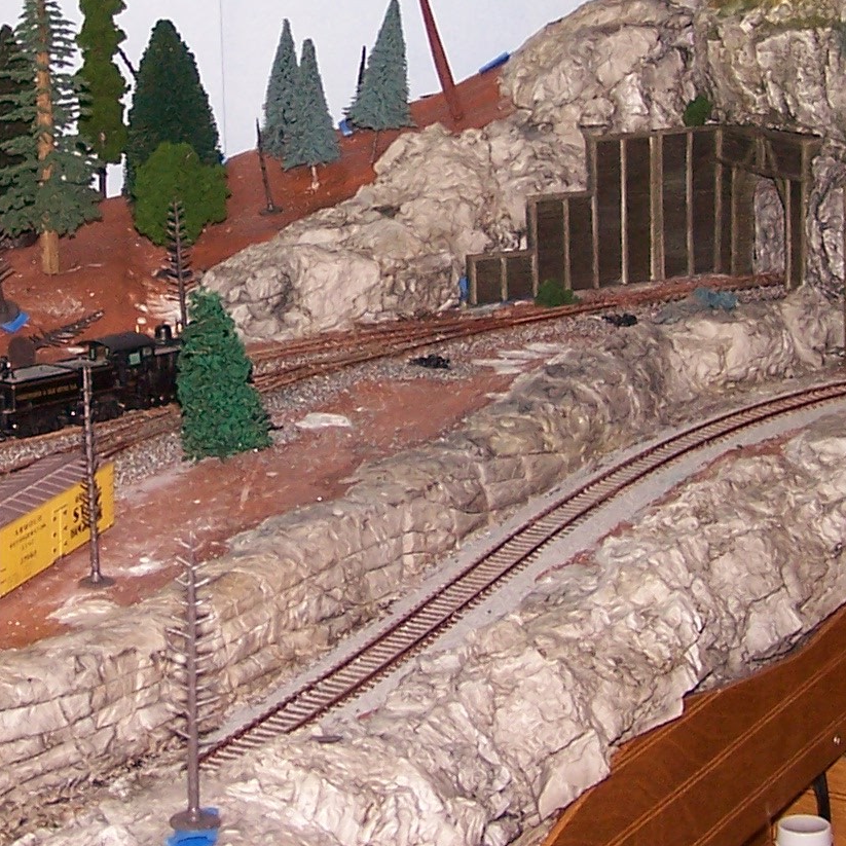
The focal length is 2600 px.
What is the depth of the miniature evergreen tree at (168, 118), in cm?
190.9
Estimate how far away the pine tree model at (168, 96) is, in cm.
190.9
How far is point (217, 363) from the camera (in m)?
1.562
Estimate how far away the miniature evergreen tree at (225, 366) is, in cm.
159.1
